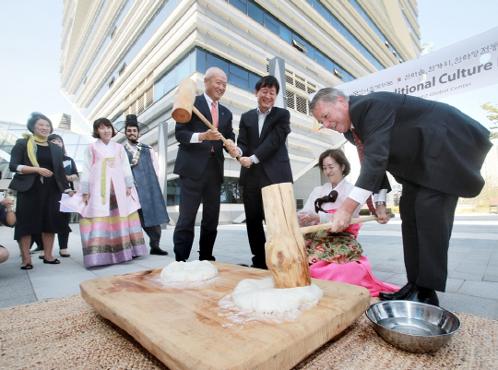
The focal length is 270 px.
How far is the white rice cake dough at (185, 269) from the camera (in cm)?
160.9
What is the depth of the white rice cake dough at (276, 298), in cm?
112.3
